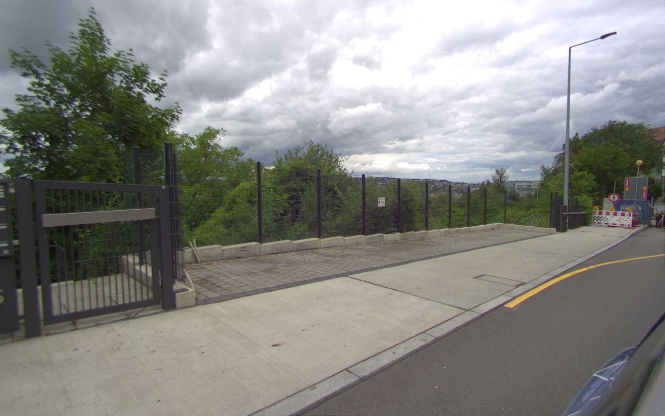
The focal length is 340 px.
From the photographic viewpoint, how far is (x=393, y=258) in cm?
846

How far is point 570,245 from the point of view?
12.2m

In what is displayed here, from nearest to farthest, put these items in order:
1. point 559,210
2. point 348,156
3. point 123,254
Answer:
point 123,254 < point 559,210 < point 348,156

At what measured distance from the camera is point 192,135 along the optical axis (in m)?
20.9

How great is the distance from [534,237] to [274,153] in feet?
37.4

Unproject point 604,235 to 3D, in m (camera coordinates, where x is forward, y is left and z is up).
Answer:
(16.61, -13.37, -1.47)

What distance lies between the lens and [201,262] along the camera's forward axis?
7.28 meters

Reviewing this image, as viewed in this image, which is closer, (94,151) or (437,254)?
(94,151)

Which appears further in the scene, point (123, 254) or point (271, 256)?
point (271, 256)

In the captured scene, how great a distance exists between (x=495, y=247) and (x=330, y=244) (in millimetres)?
5335

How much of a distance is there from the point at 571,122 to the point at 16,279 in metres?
24.8

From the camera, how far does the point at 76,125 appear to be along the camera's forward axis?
6.96m

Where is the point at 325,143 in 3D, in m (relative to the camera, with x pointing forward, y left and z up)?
(24.95, 0.19, 4.24)

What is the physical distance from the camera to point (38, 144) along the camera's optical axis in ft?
26.6

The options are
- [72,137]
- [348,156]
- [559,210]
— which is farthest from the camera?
[348,156]

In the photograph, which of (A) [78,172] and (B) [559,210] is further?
(B) [559,210]

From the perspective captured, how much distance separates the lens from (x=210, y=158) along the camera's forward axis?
21.3 m

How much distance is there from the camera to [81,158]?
745 cm

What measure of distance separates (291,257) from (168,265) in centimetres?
261

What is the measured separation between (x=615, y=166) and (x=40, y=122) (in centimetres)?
4496

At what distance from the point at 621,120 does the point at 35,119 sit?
61499 millimetres

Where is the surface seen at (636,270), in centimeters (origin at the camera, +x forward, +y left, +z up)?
(798, -716, -148)

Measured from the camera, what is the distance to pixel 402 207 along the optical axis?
13.5m
